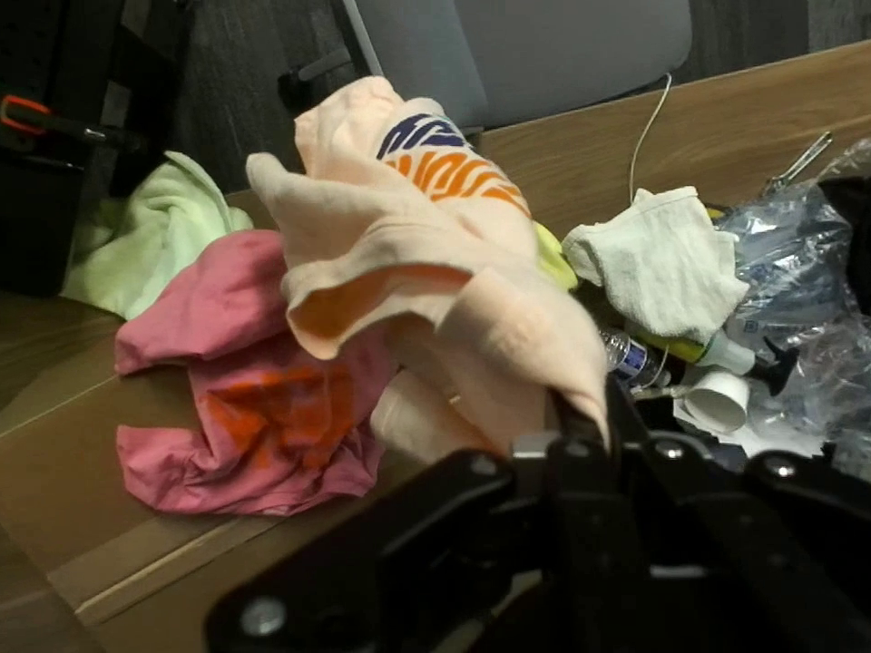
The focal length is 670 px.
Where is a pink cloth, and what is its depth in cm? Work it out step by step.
Location: (282, 454)
Edge pixels: (254, 230), (254, 513)
Span in pixels = 513 − 230 = 283 px
True span ≈ 27.2 cm
Depth = focal length × true span / span in pixels = 670 × 27.2 / 283 = 64.4 cm
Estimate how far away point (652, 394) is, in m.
1.009
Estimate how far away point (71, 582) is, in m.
0.629
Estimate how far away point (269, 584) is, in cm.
9.1
